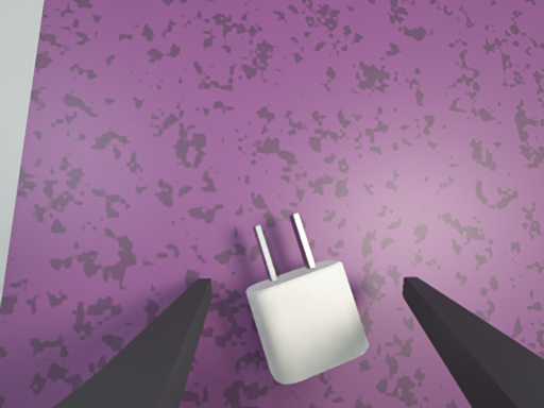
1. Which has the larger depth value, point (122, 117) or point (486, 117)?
Point (486, 117).
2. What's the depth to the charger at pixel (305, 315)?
105 mm.
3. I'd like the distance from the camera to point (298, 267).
128 mm.
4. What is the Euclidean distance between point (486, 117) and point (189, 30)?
121 mm.
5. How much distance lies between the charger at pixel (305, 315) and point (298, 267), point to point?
24 mm.
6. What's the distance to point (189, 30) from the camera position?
131 mm.
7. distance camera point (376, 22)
146 mm.
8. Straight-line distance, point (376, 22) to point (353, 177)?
64 mm.
